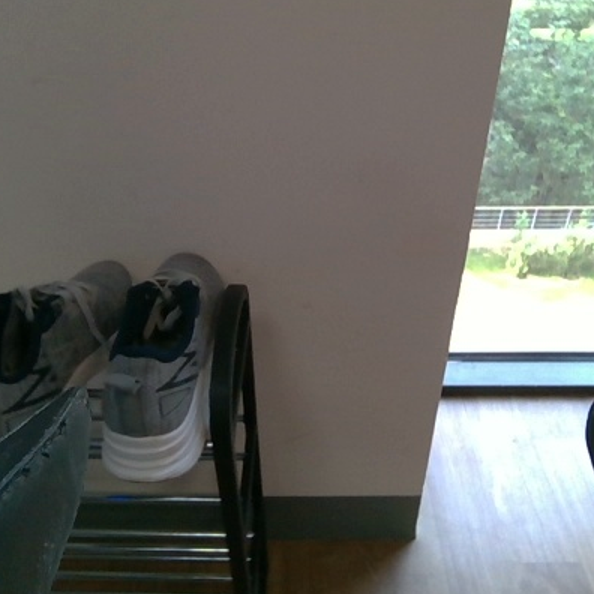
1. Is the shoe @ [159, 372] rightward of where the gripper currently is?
no
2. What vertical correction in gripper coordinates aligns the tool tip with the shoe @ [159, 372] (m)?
down 0.216 m
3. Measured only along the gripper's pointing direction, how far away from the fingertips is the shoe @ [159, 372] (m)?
about 0.272 m
